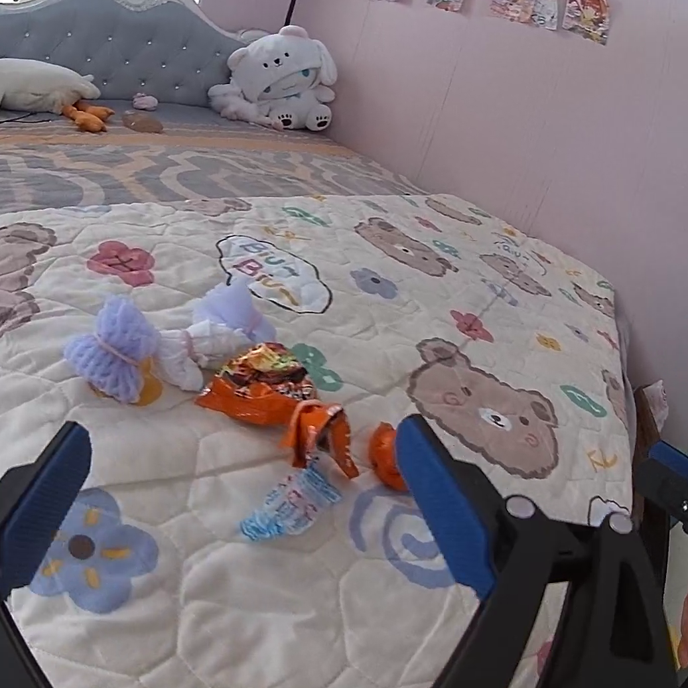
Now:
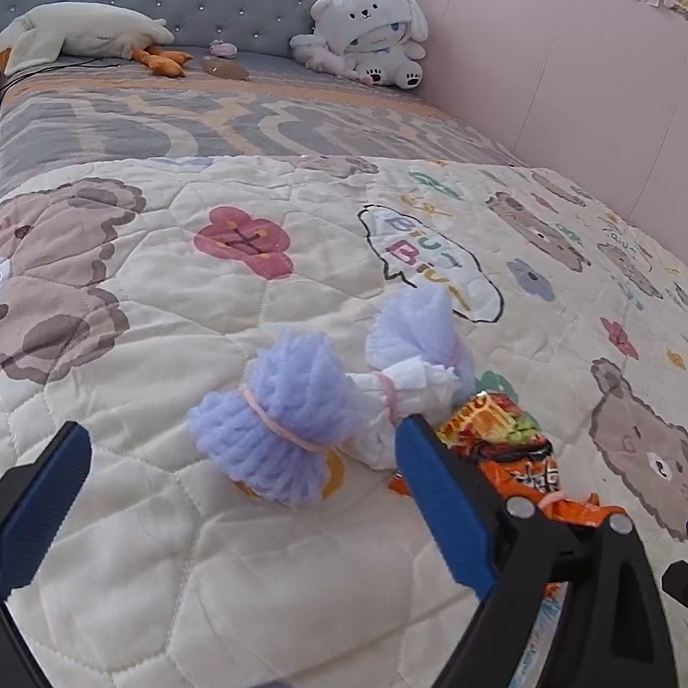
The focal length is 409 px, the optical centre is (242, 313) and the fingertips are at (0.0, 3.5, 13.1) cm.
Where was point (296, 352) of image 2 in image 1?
[113, 303]
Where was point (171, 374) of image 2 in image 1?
[60, 334]
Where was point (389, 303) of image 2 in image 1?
[204, 293]
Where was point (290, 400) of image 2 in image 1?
[110, 329]
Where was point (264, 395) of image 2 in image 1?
[98, 328]
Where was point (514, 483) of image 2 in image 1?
[275, 394]
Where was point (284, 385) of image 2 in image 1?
[106, 321]
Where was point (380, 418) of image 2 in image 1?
[180, 354]
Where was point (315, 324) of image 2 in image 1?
[163, 312]
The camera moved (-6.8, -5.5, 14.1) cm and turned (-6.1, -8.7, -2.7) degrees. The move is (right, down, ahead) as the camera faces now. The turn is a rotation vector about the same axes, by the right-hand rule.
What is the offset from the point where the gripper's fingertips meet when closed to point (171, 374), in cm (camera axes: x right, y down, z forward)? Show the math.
Match in image 1: (60, 334)
Lens distortion: small
Corrected for the turn = (60, 334) rotated by (6.1, 8.7, 2.7) degrees = (130, 284)
Disparity in y = 284 - 374 = -90 px
Pixels from centre = 284 - 313 = -29 px
Depth = (focal length * move down - pixels from centre * move ahead) / disparity = (409 * (-5.5) - (-29) * 14.1) / (-90) = (-2249.5 - (-408.9)) / (-90) = -1840.6 / (-90) = 20.5 cm
Right of the camera = (x - centre x) * depth / focal length = (171 - 242) * 20.5 / 409 = -3.6 cm
Down from the camera = (y - centre y) * depth / focal length = (374 - 313) * 20.5 / 409 = 3.1 cm
From the fingertips = (right, down, depth) - fingertips = (-3.6, 3.1, 20.5) - (0.0, 3.5, 13.1) = (-3.6, -0.4, 7.4) cm
Would the fingertips close on that exact spot? no
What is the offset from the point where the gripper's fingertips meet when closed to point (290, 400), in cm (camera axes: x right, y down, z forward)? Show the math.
Match in image 1: (110, 329)
Lens distortion: small
Corrected for the turn = (110, 329) rotated by (6.1, 8.7, 2.7) degrees = (176, 281)
Disparity in y = 281 - 400 = -119 px
Pixels from centre = 281 - 313 = -32 px
Depth = (focal length * move down - pixels from centre * move ahead) / disparity = (409 * (-5.5) - (-32) * 14.1) / (-119) = (-2249.5 - (-451.2)) / (-119) = -1798.3 / (-119) = 15.1 cm
Right of the camera = (x - centre x) * depth / focal length = (290 - 242) * 15.1 / 409 = 1.8 cm
Down from the camera = (y - centre y) * depth / focal length = (400 - 313) * 15.1 / 409 = 3.2 cm
From the fingertips = (right, down, depth) - fingertips = (1.8, 3.2, 15.1) - (0.0, 3.5, 13.1) = (1.8, -0.3, 2.0) cm
Would the fingertips close on that exact spot? no
